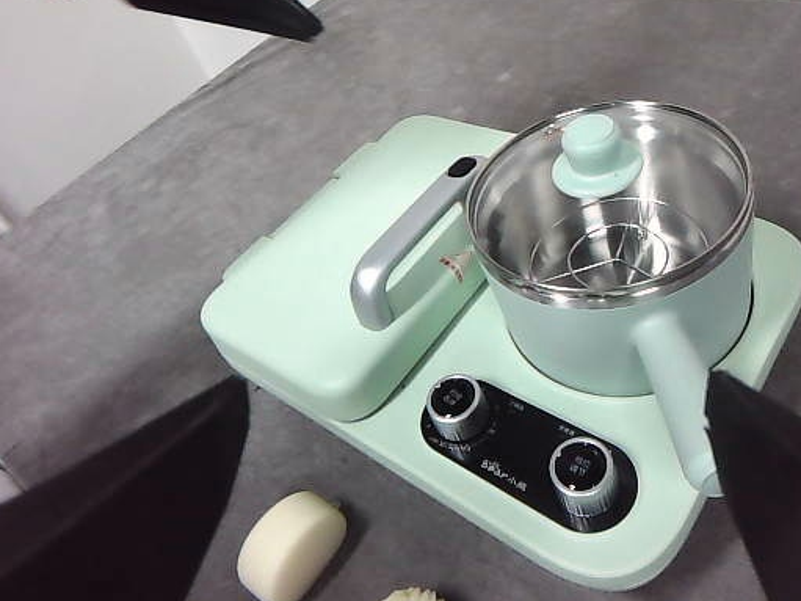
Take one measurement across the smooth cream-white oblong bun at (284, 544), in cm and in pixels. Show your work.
Real size ≈ 4.9 cm
Edge pixels: (255, 523), (322, 571)
Apparent size = √((322 − 255)² + (571 − 523)²) = 82 px
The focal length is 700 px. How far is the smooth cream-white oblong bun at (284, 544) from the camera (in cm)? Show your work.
Depth = focal length × real size ÷ apparent size = 700 × 4.9 ÷ 82 = 41.8 cm
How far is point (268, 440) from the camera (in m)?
0.509
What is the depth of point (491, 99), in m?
0.759
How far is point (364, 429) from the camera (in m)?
0.429
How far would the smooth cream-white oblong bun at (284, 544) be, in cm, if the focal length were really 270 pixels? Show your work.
Depth = focal length × real size ÷ apparent size = 270 × 4.9 ÷ 82 = 16.1 cm
